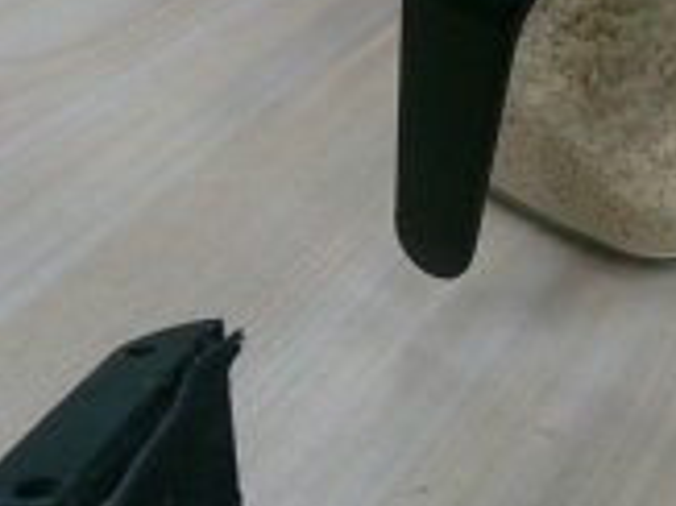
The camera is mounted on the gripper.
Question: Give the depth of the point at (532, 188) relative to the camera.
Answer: 18.0 cm

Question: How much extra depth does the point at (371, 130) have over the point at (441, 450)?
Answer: 5.4 cm

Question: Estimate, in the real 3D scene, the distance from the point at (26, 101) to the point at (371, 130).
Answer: 8.0 cm

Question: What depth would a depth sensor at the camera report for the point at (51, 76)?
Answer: 22.8 cm

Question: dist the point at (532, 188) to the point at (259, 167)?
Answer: 6.1 cm

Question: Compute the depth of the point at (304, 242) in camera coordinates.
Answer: 18.9 cm

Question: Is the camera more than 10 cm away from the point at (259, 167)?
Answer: yes

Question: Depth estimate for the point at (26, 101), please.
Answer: 22.3 cm

